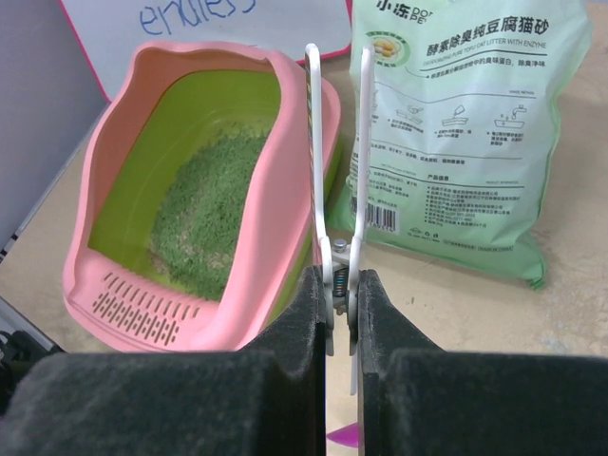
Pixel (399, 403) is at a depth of 0.033 m.
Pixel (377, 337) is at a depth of 0.083 m.
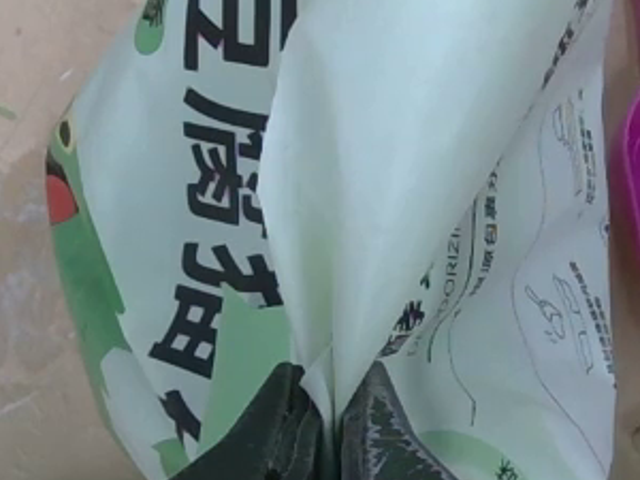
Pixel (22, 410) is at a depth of 0.335 m.
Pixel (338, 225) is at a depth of 0.137 m.
